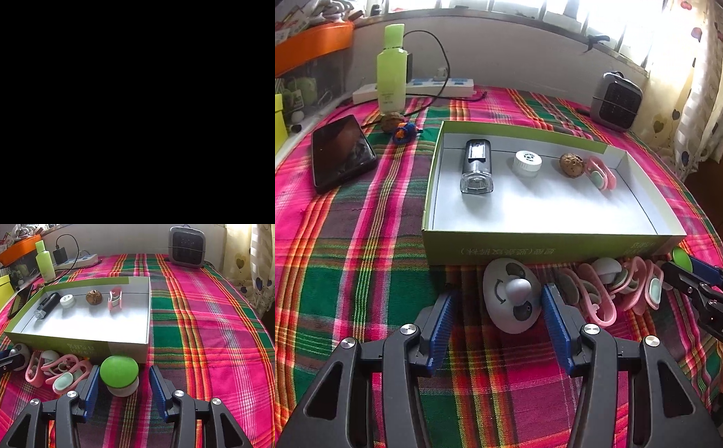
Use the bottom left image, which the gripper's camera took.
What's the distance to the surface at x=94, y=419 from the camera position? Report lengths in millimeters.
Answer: About 103 mm
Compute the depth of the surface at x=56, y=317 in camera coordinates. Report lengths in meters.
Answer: About 0.202 m
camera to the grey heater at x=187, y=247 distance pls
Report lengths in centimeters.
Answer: About 30.3 cm
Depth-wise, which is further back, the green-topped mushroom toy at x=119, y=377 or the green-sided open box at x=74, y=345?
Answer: The green-sided open box
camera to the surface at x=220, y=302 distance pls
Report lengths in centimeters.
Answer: About 22.5 cm
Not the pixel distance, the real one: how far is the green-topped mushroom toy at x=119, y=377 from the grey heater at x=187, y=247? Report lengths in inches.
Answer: About 15.6 in
